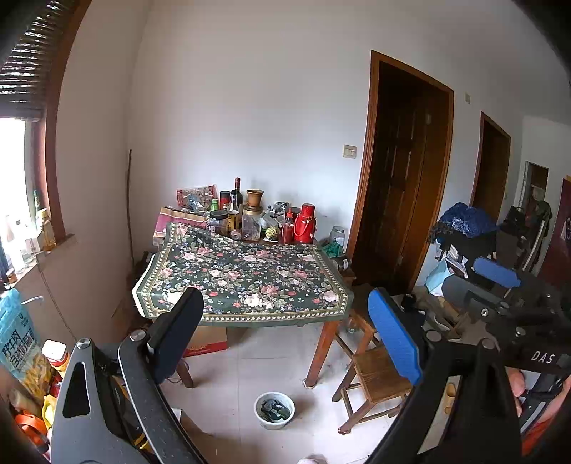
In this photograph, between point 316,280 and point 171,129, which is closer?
point 316,280

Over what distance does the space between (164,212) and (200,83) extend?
0.79 metres

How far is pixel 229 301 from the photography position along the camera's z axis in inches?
25.81

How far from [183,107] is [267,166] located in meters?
0.65

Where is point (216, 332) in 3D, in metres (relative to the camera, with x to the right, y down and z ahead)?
(-0.393, 0.581, 1.111)

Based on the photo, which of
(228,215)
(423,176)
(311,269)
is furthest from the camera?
(423,176)

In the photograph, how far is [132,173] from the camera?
1.13 metres

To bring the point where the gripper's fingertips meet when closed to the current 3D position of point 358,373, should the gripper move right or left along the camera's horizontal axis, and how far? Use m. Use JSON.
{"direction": "right", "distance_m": 0.288}

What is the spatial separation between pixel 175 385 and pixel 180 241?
2.746 feet

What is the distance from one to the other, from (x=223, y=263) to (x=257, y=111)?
0.89 metres

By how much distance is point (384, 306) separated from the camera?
9.7 cm

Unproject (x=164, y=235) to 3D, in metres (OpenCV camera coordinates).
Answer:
(-0.570, 0.023, 0.918)

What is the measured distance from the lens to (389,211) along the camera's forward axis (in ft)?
6.99

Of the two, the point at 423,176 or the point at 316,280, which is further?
the point at 423,176

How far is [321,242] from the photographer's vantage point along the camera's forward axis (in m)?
1.53

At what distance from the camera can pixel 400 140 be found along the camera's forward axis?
6.097 feet

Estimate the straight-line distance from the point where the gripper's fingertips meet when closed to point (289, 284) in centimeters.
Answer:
65.6

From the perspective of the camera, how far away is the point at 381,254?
227.4 cm

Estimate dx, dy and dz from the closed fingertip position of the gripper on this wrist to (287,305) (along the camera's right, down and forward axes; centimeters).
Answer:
(0.7, 21.0, 56.0)

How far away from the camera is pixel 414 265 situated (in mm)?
1833

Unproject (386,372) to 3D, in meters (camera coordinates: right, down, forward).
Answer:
(0.404, 0.573, 0.678)

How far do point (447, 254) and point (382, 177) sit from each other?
1.11 metres

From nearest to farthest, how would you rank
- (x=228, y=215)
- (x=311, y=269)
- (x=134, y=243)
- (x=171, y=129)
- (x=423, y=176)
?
(x=311, y=269)
(x=228, y=215)
(x=171, y=129)
(x=134, y=243)
(x=423, y=176)

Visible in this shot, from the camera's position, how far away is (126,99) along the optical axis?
2.925 ft

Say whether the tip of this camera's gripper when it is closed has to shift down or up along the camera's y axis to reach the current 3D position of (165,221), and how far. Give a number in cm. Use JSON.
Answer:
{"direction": "up", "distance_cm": 7.7}

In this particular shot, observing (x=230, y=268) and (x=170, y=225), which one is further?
(x=170, y=225)

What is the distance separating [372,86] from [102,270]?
198.9 centimetres
